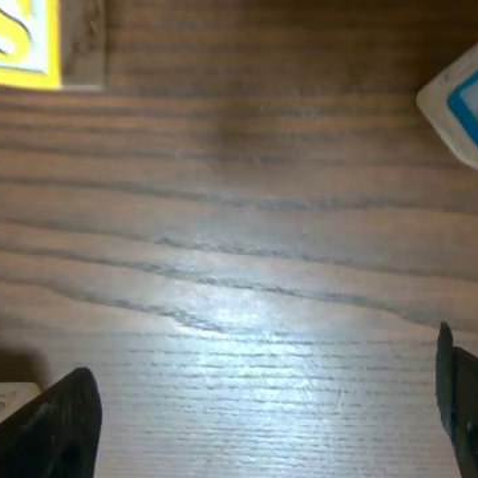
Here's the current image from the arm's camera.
move to the block at <28, 44> in tool frame	left: 6 centimetres, up: 7 centimetres and forward: 5 centimetres
